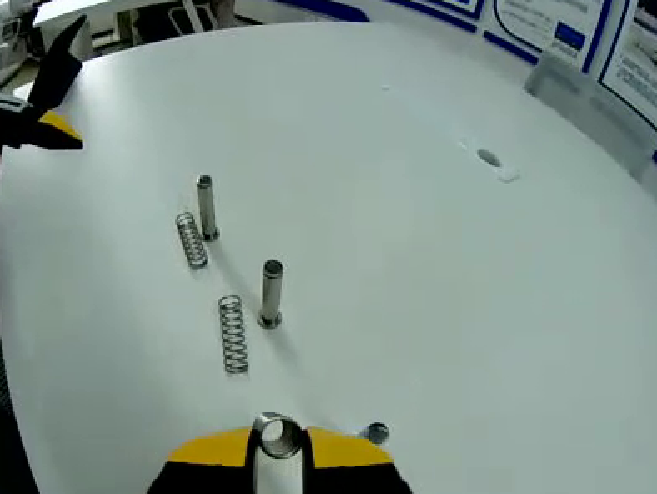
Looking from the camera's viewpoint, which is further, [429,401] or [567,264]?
[567,264]

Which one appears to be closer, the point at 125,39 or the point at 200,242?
the point at 200,242

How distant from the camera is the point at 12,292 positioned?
0.20 m

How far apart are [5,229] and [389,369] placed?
1.227 feet

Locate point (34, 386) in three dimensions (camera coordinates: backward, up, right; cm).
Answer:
(-16.2, -9.4, -19.6)

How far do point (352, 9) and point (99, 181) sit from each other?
281.3 cm

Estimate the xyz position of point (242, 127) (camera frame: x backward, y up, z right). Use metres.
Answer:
(-0.399, 0.145, -0.100)

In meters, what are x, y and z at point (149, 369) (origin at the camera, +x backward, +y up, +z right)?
(-0.195, -0.079, -0.114)

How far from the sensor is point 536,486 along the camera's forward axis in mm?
180

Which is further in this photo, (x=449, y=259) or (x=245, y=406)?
(x=449, y=259)

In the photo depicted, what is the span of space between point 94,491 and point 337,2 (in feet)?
10.48

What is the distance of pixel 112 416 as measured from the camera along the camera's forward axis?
0.17 m

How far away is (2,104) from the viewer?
179mm

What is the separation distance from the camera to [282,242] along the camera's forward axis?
287 mm

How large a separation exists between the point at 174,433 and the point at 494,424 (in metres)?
0.22

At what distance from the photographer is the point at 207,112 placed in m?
0.41

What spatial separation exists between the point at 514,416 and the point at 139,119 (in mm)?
515

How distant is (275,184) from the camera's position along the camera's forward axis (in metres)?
0.34

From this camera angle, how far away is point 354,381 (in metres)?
0.22

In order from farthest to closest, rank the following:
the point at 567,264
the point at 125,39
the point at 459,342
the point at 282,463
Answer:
the point at 125,39 > the point at 567,264 > the point at 459,342 > the point at 282,463

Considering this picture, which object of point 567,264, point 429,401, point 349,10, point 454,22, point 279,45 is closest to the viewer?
point 429,401

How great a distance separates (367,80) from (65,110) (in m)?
0.51

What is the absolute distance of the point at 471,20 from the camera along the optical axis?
5.758ft
